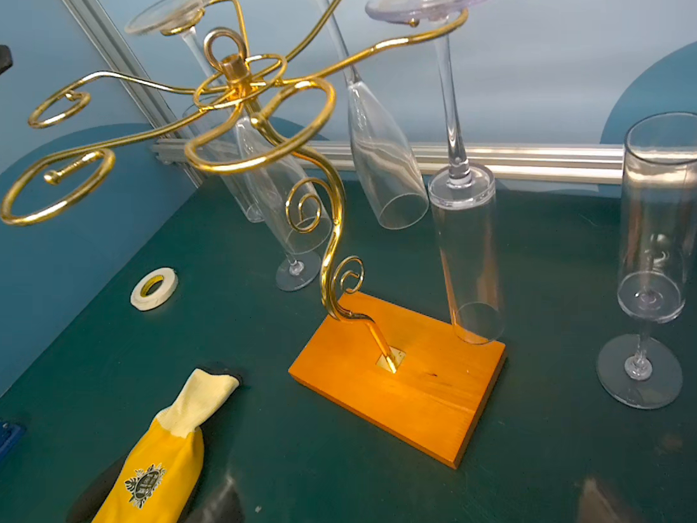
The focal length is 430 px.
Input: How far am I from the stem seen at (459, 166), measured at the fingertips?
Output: 21.7 centimetres
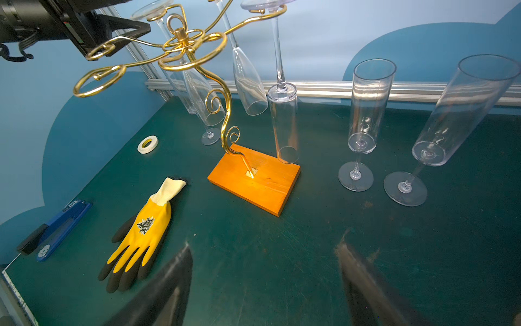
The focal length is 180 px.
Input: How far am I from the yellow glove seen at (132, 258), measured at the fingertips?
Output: 43.9 centimetres
